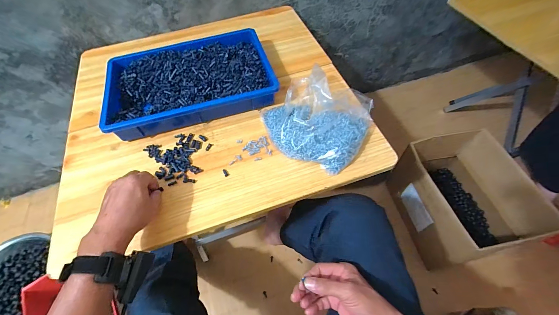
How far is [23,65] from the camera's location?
0.73m

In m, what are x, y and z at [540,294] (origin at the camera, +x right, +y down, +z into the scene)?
(0.929, 0.487, 0.892)

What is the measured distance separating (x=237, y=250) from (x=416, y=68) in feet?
4.08

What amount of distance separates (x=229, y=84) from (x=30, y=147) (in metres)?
0.92

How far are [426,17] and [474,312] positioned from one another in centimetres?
107.2

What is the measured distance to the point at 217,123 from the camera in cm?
57.1

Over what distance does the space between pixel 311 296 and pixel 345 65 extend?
0.98 metres

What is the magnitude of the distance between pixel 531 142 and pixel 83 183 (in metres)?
1.51

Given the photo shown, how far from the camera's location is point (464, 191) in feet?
3.14

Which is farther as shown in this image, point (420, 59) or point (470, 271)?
point (420, 59)

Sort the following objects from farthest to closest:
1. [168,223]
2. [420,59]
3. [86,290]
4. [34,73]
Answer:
[420,59] > [34,73] > [168,223] > [86,290]

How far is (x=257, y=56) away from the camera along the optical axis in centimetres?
62.1

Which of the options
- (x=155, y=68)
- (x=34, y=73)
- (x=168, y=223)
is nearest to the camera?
(x=168, y=223)

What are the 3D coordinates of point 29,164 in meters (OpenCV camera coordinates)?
(-1.005, 0.027, 1.031)

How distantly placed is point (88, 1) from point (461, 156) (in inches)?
49.44

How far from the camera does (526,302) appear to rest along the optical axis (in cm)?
94.0

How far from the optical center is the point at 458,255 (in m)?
0.73

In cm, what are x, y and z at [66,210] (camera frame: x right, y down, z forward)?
(-39.5, 9.8, 47.4)

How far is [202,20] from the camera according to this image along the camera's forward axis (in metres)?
0.79

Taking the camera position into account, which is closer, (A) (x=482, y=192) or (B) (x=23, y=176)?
(A) (x=482, y=192)

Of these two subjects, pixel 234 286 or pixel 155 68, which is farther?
pixel 234 286

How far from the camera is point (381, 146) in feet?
1.70

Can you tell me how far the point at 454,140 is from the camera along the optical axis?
0.86 metres
